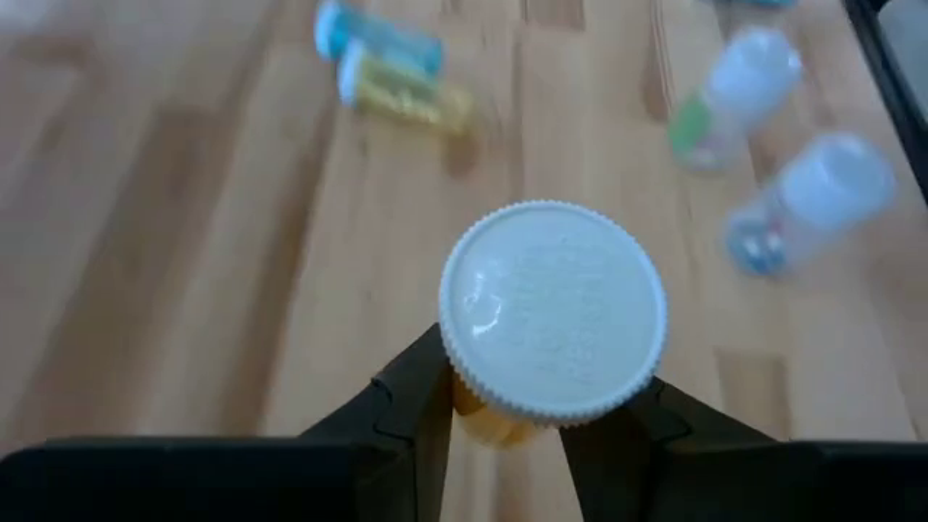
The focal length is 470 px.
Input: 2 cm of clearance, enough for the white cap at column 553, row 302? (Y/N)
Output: N.
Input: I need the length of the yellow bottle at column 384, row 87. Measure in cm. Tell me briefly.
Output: I'd say 6.9 cm.
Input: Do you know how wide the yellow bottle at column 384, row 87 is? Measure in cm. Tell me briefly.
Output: It measures about 2.4 cm.
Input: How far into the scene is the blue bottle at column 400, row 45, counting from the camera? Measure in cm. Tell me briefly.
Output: Somewhere near 23.8 cm.
